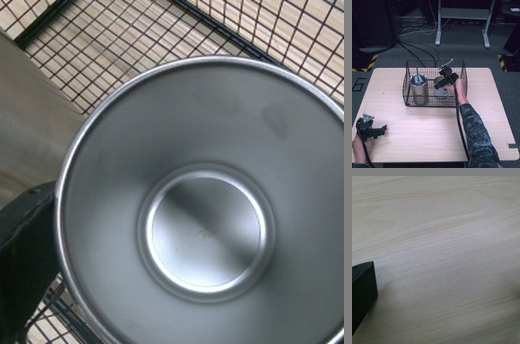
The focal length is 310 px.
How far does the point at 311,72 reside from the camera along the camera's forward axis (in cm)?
21.0

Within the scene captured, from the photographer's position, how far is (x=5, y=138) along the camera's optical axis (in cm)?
11.8

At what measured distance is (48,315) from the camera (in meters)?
0.187

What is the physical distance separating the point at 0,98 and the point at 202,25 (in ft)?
0.552

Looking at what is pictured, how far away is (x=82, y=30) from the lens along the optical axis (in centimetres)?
24.1

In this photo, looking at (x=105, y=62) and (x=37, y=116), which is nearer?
(x=37, y=116)

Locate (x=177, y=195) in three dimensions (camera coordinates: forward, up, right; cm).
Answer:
(11.4, -0.9, 0.2)

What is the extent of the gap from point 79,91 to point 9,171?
0.379ft

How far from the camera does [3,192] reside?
134 millimetres

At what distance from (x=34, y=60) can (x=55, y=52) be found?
0.017 meters

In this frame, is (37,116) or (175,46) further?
(175,46)

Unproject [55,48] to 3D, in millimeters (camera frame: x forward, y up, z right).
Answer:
(240, 95, -89)

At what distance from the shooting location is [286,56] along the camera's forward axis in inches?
8.40

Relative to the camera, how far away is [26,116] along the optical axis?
4.86 inches

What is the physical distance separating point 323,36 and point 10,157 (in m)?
0.213

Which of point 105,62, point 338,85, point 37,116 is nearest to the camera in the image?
point 37,116

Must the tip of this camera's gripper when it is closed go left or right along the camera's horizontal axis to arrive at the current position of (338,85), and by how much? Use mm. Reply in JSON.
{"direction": "right", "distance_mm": 94}

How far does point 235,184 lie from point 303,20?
6.82 inches

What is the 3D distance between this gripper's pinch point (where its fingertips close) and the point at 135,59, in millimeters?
152

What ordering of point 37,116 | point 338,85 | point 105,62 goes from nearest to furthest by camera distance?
point 37,116 → point 338,85 → point 105,62

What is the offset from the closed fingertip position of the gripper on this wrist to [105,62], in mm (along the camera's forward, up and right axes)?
(120, 87, -62)

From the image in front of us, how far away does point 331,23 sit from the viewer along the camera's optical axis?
0.217m

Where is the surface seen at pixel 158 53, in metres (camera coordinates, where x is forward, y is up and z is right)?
(0.228, 0.087, -0.010)

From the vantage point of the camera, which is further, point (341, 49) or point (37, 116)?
point (341, 49)

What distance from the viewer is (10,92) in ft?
0.372

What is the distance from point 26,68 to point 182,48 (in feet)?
0.431
